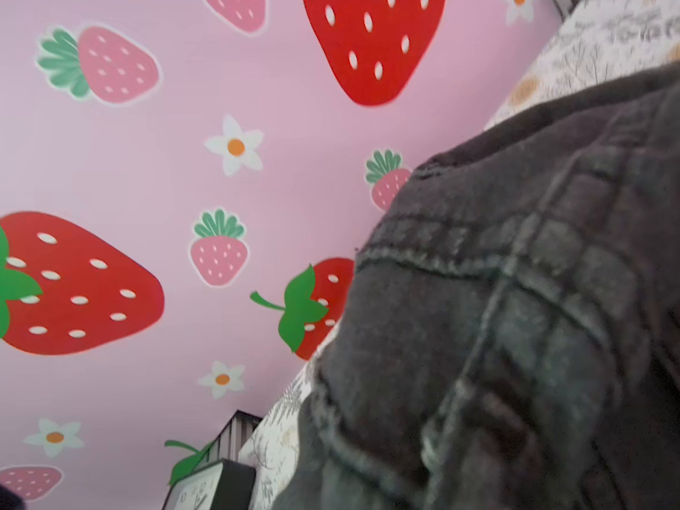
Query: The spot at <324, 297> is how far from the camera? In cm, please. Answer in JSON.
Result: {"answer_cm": 60.4}
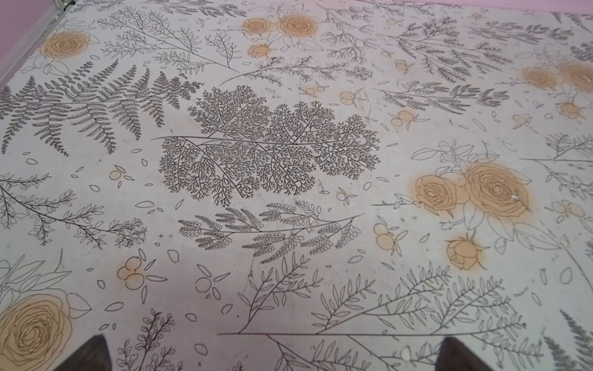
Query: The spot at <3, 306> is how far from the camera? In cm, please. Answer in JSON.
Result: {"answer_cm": 16.4}
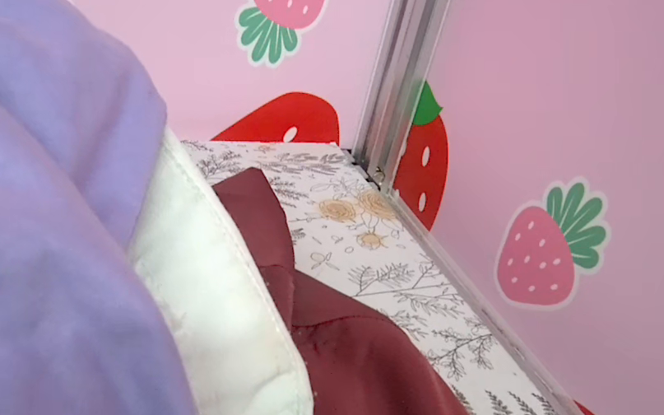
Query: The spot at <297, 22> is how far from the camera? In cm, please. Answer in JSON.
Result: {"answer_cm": 47.9}
